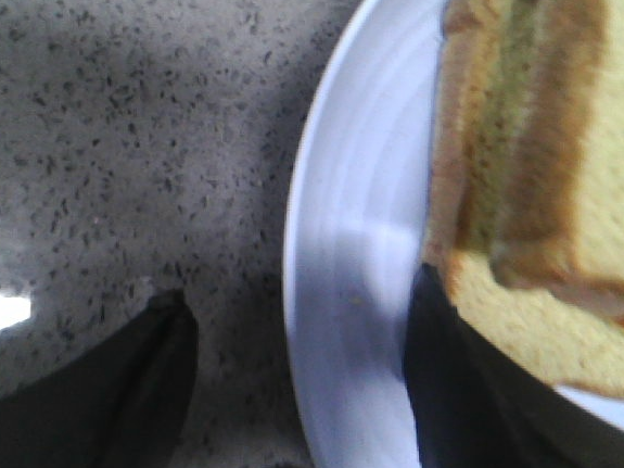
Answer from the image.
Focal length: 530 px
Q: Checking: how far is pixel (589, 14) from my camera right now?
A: About 11.9 centimeters.
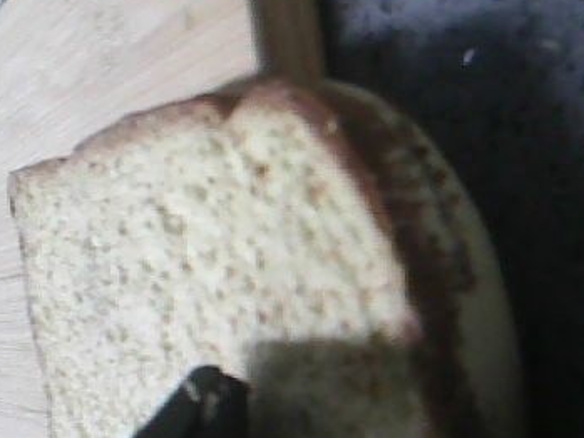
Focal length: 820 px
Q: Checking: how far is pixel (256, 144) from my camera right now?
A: About 11.6 centimeters.
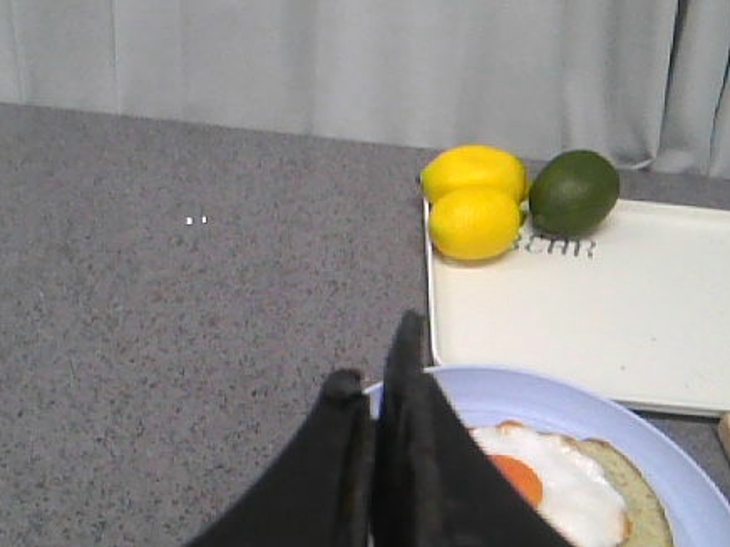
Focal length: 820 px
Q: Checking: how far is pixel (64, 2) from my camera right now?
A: About 73.5 centimeters.
